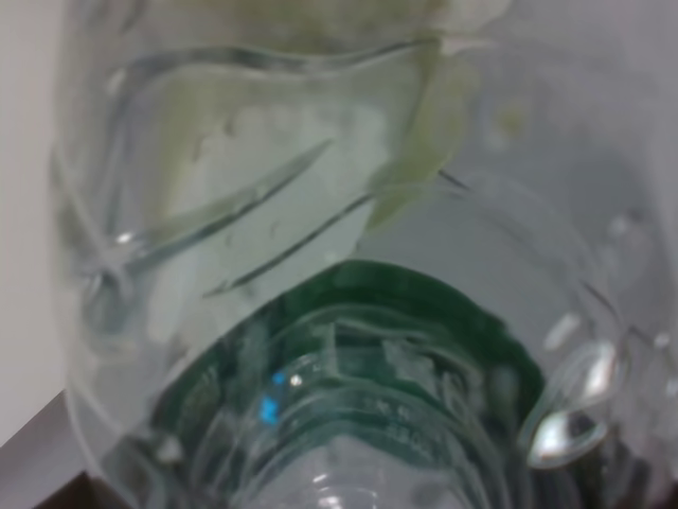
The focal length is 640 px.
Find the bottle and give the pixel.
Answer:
(339, 318)

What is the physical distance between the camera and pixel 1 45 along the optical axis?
18.1cm

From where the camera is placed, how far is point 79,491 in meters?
0.080
